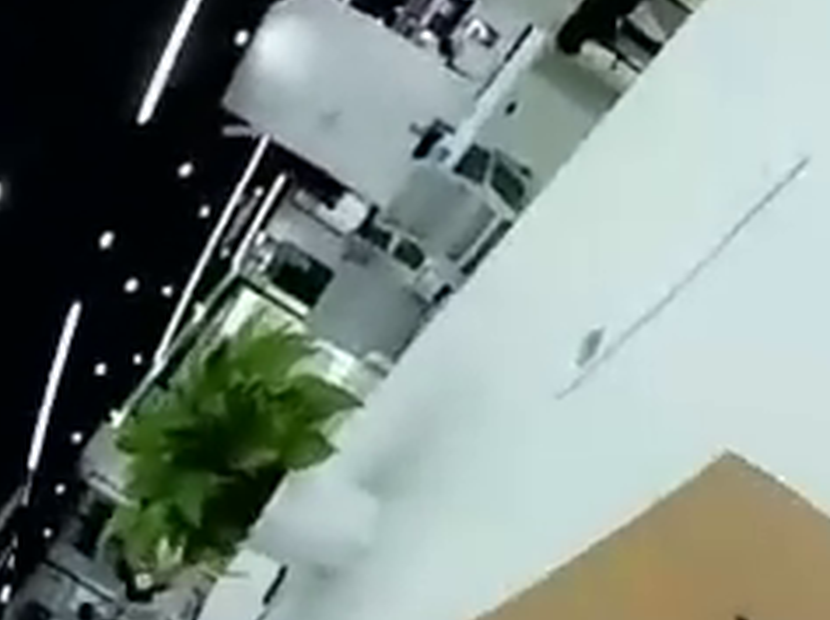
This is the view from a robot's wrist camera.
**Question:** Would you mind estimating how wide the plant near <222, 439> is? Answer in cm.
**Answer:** ~20.5 cm

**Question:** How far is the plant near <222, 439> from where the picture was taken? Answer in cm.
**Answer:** ~86.3 cm

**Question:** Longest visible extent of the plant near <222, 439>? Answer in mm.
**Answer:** ~380 mm

